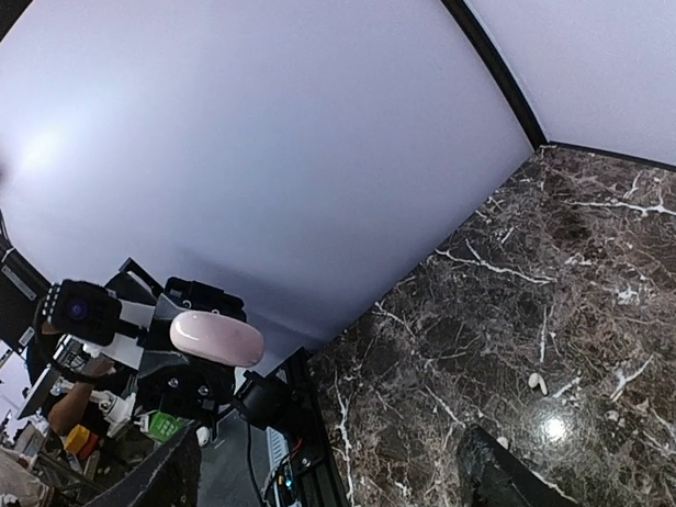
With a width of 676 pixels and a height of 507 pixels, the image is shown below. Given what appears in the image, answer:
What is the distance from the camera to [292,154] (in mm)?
668

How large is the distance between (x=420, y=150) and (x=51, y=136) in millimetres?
726

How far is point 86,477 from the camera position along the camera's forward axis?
2.449 m

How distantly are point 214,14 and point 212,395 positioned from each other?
2.034 ft

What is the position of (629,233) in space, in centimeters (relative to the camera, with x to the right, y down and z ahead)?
(42.1, -3.0, 43.1)

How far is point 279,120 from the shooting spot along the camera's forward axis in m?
0.642

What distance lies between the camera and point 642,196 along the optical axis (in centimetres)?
44.7

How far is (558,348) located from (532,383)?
2.32 inches

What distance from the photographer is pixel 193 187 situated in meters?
0.645

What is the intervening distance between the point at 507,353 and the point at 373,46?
0.575 m

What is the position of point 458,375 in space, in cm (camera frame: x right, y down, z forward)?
(17.0, 17.1, 49.3)

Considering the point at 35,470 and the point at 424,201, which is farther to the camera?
the point at 35,470

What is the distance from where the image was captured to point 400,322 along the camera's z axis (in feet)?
2.172

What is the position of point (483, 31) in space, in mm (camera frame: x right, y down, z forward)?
(304, -460, 649)

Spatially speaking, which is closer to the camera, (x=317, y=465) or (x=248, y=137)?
(x=317, y=465)

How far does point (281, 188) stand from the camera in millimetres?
683

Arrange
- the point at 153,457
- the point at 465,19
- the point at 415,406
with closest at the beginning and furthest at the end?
1. the point at 153,457
2. the point at 415,406
3. the point at 465,19

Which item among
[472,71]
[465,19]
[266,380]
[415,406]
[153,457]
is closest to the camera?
[153,457]

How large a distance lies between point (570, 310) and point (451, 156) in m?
0.419

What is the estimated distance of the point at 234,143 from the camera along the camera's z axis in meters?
0.636

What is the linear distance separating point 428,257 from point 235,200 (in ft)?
1.285

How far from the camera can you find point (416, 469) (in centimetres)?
42.3

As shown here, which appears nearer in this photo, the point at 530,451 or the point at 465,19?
the point at 530,451
